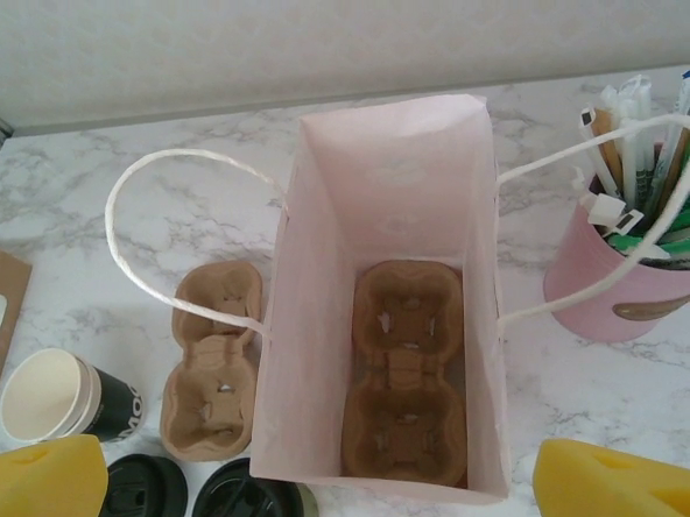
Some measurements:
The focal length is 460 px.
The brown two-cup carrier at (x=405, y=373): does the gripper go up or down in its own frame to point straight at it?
down
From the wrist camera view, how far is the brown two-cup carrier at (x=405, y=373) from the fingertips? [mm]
347 mm
